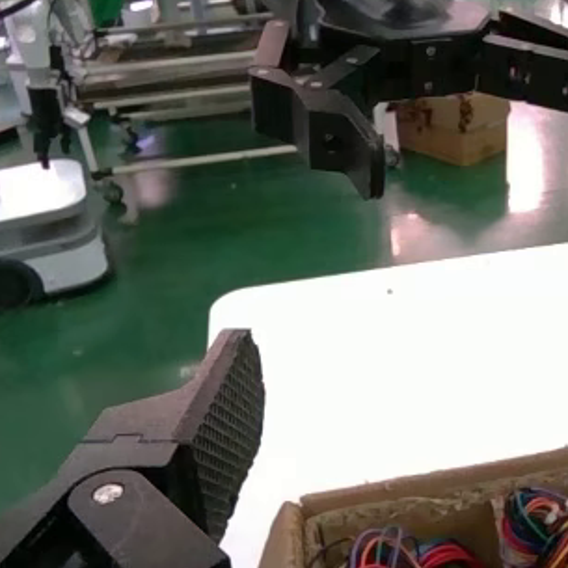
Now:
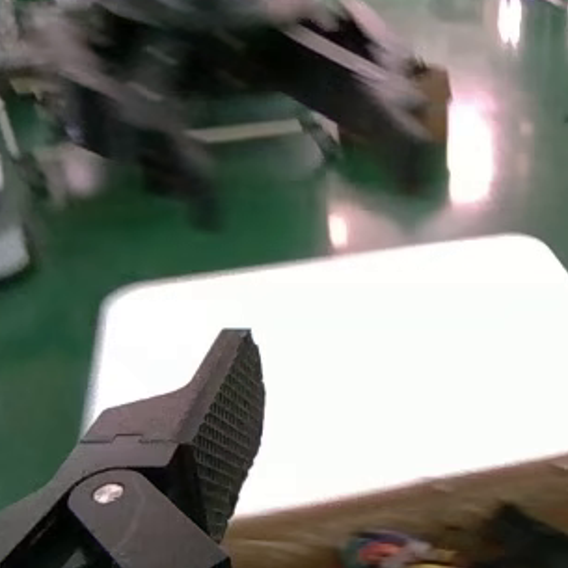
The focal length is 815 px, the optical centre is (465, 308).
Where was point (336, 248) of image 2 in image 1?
[397, 258]
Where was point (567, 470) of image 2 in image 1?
out of view
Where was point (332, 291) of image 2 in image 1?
[421, 292]
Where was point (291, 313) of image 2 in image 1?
[384, 313]
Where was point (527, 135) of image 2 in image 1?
out of view
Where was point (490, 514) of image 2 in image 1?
out of view
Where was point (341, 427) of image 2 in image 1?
[440, 418]
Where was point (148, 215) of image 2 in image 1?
[218, 225]
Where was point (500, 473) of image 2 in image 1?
out of view
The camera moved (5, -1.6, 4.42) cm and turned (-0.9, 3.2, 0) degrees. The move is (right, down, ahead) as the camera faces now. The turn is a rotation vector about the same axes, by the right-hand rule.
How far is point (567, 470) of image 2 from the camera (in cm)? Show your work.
Match in image 1: out of view, so can't triangulate
Depth ≈ 39.7 cm
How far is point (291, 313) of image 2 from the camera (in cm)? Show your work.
Match in image 1: (384, 313)
Lens distortion: small
Corrected for the turn = (384, 313) rotated by (0.9, -3.2, 0) degrees = (338, 300)
Disparity in x = 338 − 291 = 47 px
Pixels from centre = 338 − 465 = -127 px
Depth = (focal length × move right − pixels from centre × move ahead) ÷ disparity = (815 × 5 − (-127) × 4.42) ÷ 47 = (4075 − (-561.34)) ÷ 47 = 4636.34 ÷ 47 = 98.6 cm
